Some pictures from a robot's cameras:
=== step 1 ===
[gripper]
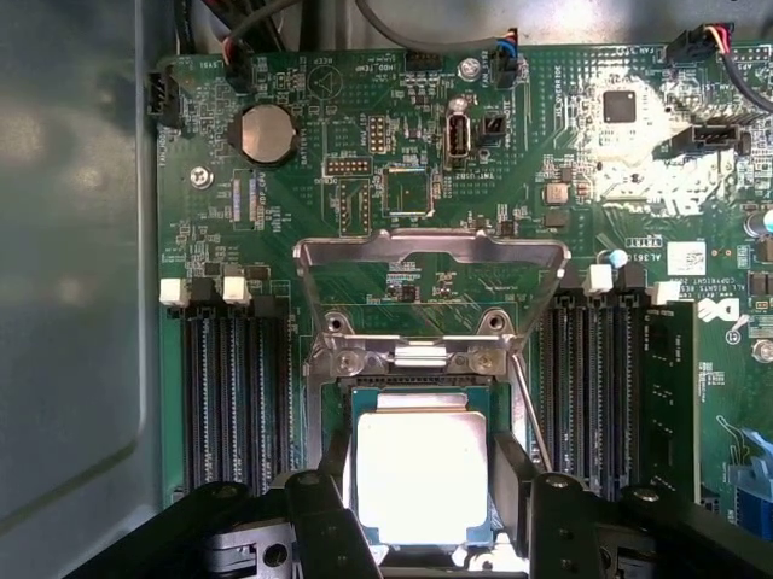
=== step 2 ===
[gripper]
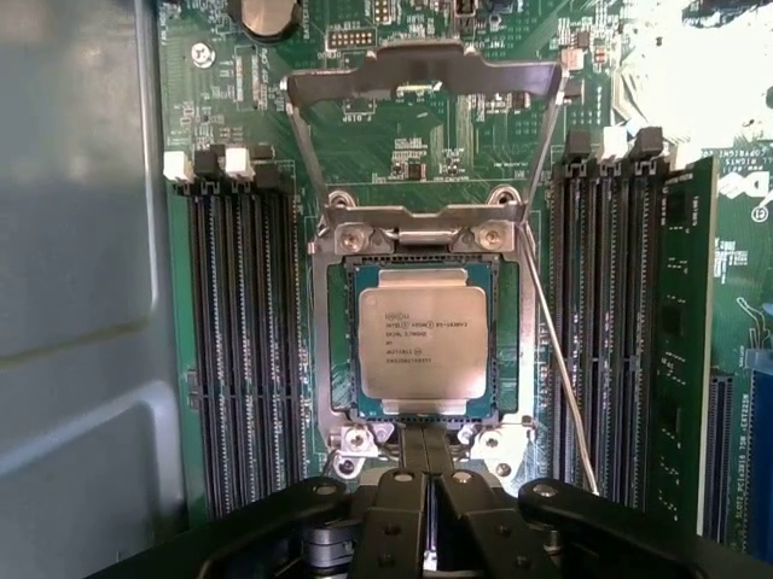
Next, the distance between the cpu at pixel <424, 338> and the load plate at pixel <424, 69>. 8.8 cm
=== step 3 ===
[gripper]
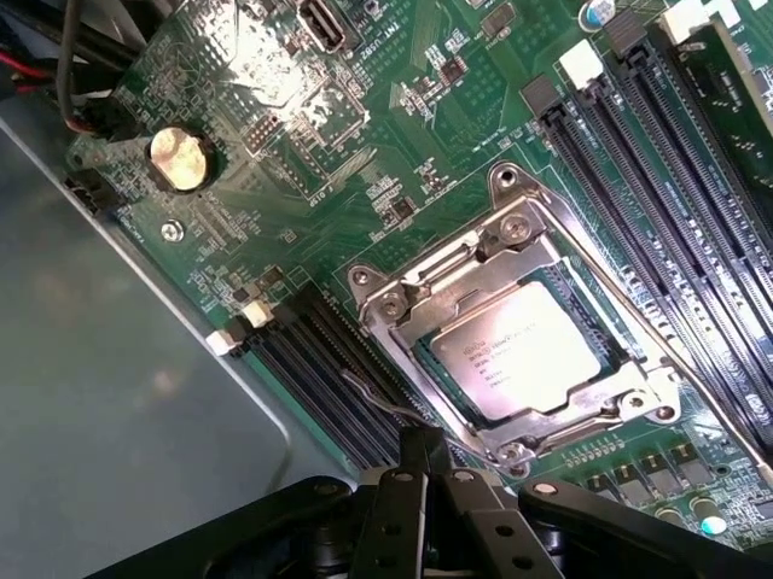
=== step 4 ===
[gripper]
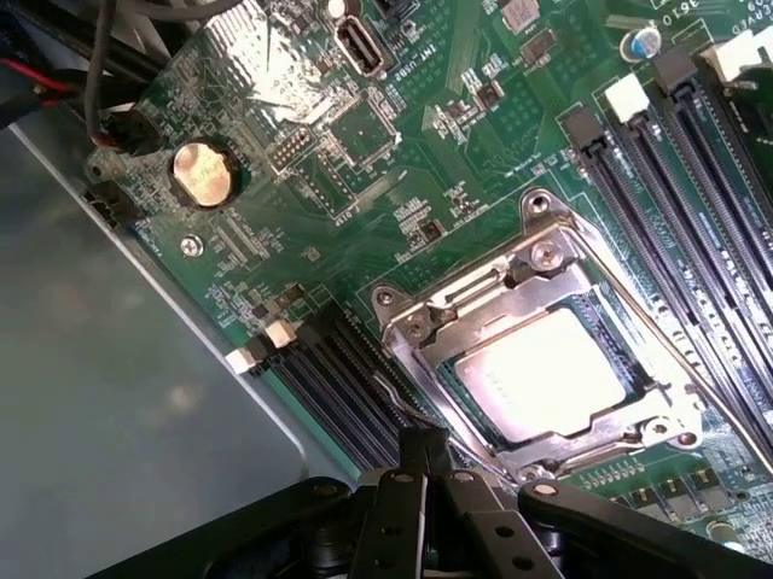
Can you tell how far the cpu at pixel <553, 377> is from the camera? 15.0 cm
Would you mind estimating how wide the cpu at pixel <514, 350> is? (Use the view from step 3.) 4.3 cm
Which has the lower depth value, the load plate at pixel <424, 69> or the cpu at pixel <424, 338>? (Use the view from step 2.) the load plate
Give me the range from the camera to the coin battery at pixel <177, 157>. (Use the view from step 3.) 15.3 cm
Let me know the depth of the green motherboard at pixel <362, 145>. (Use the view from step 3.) 14.3 cm
